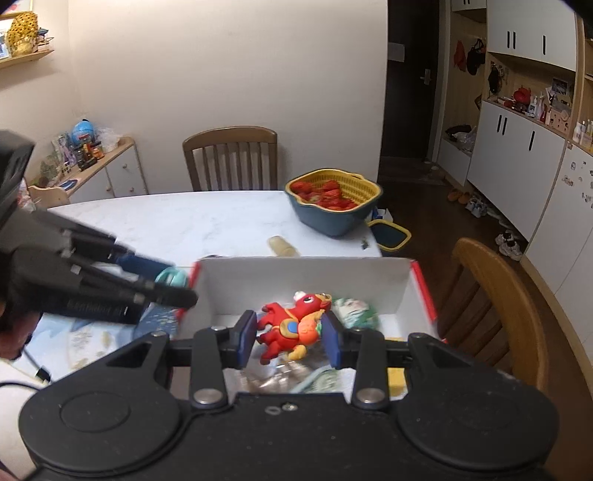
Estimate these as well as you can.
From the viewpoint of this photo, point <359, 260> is 33.4 cm away.
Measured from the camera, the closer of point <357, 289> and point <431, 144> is point <357, 289>.
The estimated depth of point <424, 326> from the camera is 27.8 cm.
